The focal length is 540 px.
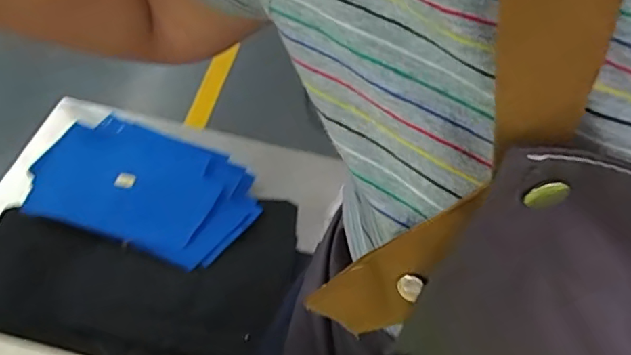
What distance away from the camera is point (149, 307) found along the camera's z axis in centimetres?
64.5

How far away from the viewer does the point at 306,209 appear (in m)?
0.894

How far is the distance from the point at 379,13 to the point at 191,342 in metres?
0.534

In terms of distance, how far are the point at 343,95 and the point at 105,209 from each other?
2.101 ft

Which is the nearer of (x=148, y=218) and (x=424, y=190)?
(x=424, y=190)

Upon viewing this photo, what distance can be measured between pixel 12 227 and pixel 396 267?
0.717m

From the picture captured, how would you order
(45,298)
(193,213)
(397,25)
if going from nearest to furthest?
(397,25) < (45,298) < (193,213)

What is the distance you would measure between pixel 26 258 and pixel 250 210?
0.288 m

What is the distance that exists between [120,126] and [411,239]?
0.747 meters

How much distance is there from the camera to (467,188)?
170 millimetres

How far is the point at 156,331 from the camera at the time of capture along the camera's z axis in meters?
0.626

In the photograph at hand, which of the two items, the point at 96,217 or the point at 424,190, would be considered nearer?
the point at 424,190

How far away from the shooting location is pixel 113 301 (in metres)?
0.641

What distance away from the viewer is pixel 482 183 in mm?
168

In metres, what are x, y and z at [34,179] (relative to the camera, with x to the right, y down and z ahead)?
(-0.420, 0.004, 0.807)

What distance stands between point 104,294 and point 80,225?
5.50 inches

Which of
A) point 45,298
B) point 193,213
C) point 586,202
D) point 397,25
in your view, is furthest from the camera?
point 193,213

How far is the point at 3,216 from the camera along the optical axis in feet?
2.601

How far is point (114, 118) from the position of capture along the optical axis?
0.861 metres

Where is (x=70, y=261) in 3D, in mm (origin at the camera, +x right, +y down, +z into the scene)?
(-308, 105, 679)

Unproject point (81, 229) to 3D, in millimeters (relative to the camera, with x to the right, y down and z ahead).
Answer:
(-319, 71, 735)

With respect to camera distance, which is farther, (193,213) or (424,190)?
(193,213)

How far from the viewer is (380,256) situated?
187 millimetres
